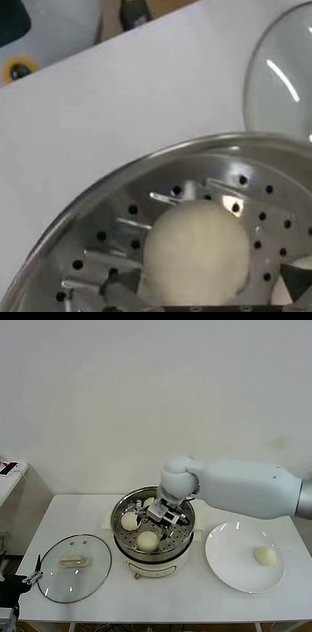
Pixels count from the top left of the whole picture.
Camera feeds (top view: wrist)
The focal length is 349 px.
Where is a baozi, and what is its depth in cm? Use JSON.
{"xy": [196, 252], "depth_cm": 22.1}
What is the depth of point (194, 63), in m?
0.42
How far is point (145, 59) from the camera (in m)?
0.40
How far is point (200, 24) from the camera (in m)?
0.42
